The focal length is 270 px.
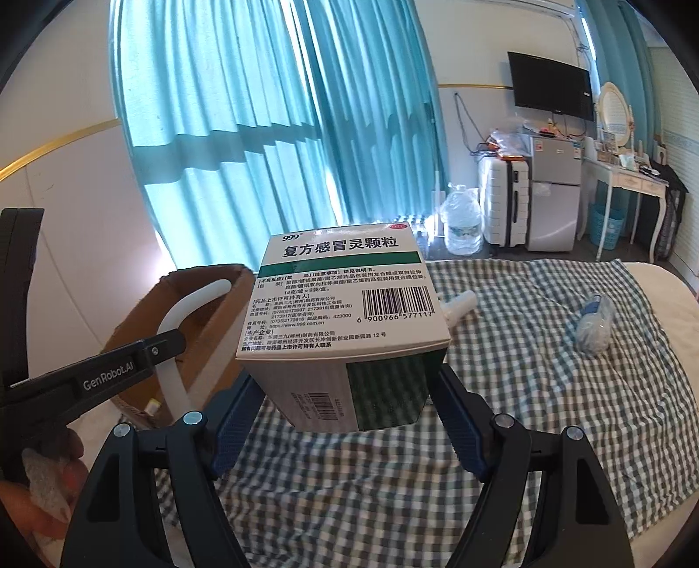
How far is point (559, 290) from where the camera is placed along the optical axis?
1.253ft

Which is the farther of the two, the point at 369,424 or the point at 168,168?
the point at 168,168

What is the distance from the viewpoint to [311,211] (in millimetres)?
1831

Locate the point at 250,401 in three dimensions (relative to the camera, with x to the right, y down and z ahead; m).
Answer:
(-0.036, 0.040, 0.089)

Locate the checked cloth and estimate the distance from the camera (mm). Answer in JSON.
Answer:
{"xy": [545, 349], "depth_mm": 314}

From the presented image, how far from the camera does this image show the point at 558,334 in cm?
32.5

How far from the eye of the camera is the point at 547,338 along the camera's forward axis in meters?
0.325

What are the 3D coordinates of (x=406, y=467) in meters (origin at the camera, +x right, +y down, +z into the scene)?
(0.062, 0.191, 0.245)

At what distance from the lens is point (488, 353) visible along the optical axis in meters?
0.343

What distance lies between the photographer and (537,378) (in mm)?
277

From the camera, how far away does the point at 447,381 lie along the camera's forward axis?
0.091 meters

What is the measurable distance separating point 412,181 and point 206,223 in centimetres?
154.2

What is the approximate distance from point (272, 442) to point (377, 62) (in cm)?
218.1

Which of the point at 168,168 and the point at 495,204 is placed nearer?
the point at 168,168

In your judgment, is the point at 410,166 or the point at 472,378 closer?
the point at 472,378

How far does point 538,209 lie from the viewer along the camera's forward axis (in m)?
1.343

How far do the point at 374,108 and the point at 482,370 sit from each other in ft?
6.462
